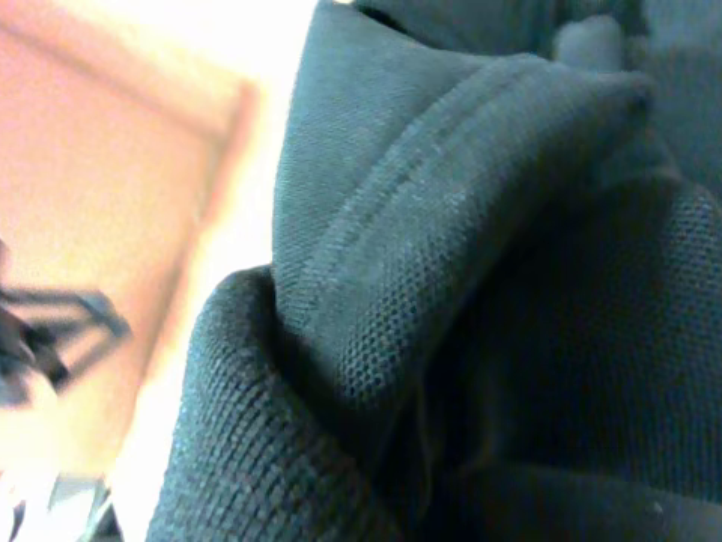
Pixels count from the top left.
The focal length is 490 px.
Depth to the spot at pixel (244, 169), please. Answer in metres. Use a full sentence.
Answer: Relative to the camera, the spot at pixel (244, 169) sits at a depth of 0.779 metres.
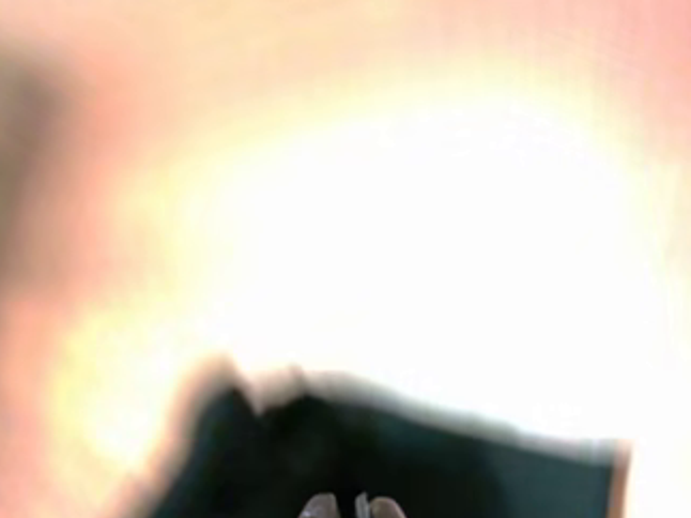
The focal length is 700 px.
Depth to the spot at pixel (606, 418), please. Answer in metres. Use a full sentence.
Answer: Relative to the camera, the spot at pixel (606, 418) sits at a depth of 0.277 metres.
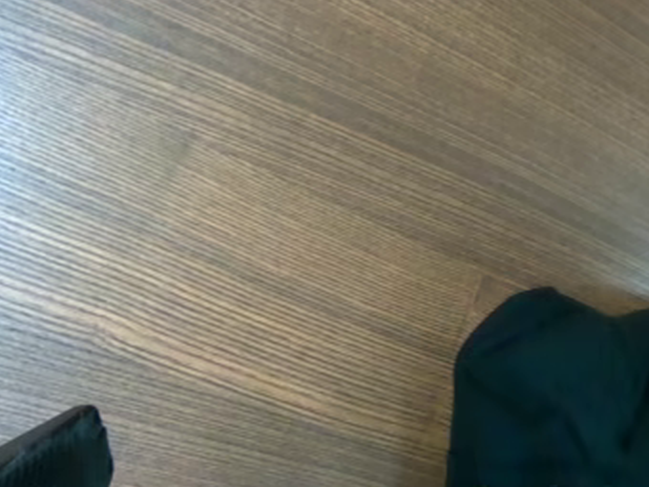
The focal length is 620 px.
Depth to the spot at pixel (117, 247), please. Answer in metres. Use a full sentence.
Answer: Relative to the camera, the spot at pixel (117, 247) sits at a depth of 0.284 metres.
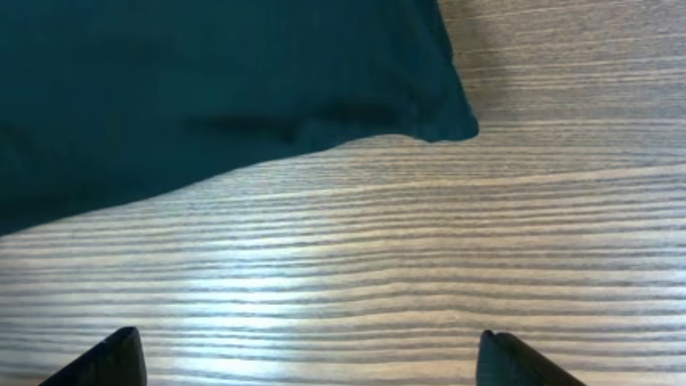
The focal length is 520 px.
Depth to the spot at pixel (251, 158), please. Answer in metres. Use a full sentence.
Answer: Relative to the camera, the spot at pixel (251, 158) sits at a depth of 0.277 metres.
